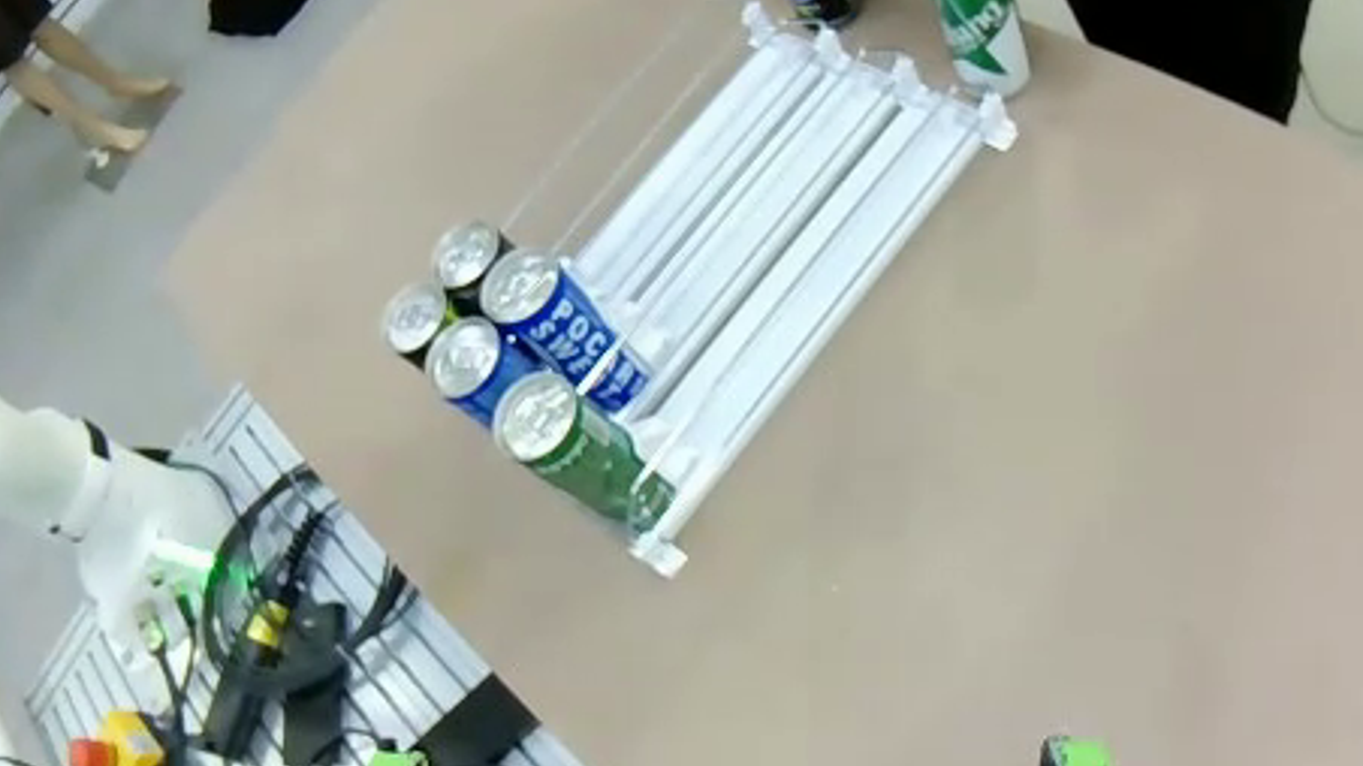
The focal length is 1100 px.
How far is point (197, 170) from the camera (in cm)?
270.1
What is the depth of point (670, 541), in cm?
69.3
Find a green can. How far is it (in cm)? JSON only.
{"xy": [550, 426], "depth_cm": 58.4}
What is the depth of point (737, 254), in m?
0.758
